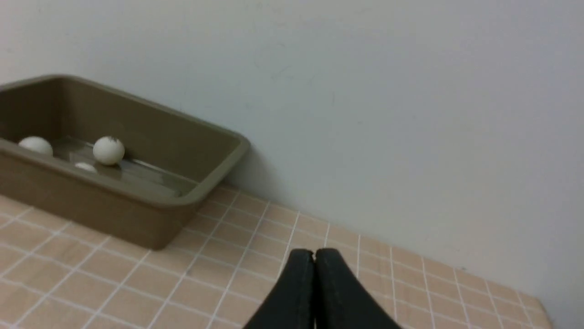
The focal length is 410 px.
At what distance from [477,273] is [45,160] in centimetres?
58.1

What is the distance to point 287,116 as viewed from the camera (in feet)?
1.93

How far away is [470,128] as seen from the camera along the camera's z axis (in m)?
0.54

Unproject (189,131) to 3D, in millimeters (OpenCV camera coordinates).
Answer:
(-162, -58, 601)

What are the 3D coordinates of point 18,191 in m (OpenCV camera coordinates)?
(-0.313, 0.021, 0.460)

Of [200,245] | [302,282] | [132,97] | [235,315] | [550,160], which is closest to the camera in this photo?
[302,282]

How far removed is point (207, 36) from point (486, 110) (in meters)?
0.38

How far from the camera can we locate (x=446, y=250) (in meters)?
0.62

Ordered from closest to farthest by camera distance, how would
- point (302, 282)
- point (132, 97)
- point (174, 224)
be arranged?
point (302, 282) < point (174, 224) < point (132, 97)

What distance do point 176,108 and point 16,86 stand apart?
0.20 m

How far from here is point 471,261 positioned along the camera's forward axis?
0.62 m

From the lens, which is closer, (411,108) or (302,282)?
(302,282)

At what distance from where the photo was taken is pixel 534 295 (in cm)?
61.7

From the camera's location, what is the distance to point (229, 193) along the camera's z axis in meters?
0.62

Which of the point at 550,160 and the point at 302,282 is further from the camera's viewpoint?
the point at 550,160

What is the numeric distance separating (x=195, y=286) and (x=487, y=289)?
416 mm

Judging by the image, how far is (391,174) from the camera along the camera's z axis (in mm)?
589

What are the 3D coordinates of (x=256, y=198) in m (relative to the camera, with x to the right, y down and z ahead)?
(-0.068, 0.040, 0.637)

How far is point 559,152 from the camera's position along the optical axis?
1.741 ft

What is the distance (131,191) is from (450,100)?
15.54 inches

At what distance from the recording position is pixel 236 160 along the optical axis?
0.53 m

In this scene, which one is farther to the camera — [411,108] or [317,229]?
[317,229]

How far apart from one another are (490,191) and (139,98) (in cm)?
51.6
